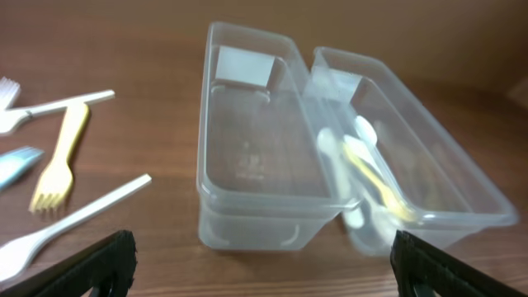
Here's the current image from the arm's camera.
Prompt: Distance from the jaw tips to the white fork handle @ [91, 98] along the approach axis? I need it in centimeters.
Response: 27 cm

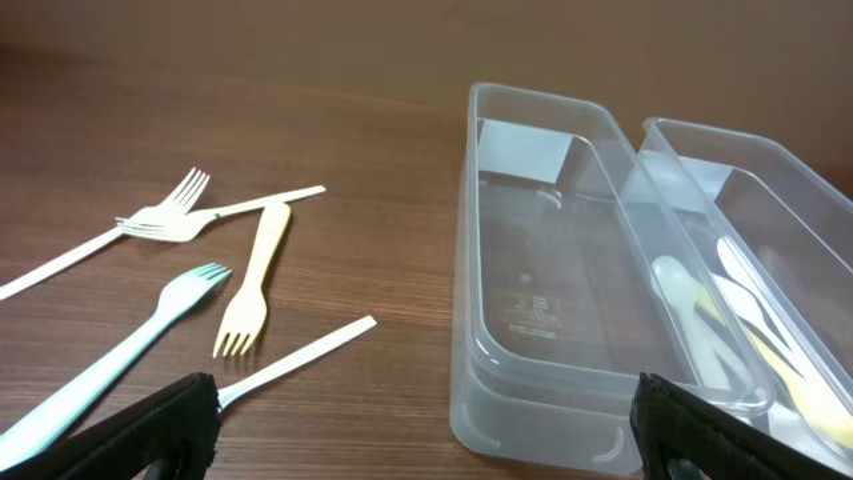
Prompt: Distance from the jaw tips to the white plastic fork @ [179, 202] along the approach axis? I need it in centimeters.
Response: 26 cm

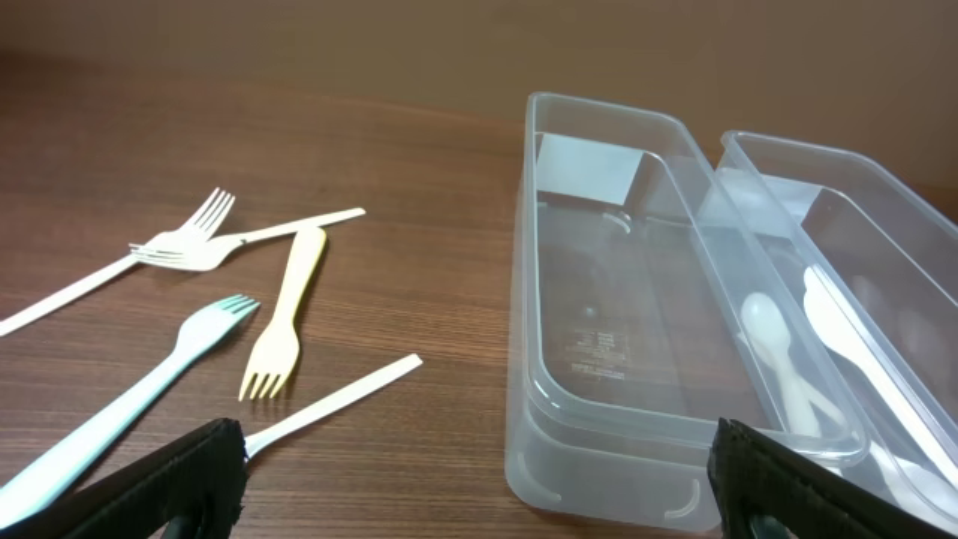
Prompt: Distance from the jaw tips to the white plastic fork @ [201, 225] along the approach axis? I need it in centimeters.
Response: 26 cm

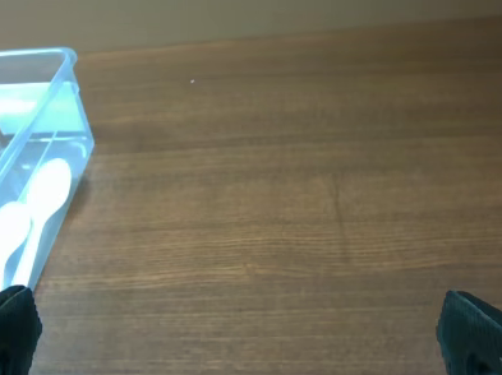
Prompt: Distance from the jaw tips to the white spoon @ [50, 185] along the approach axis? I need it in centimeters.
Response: 24 cm

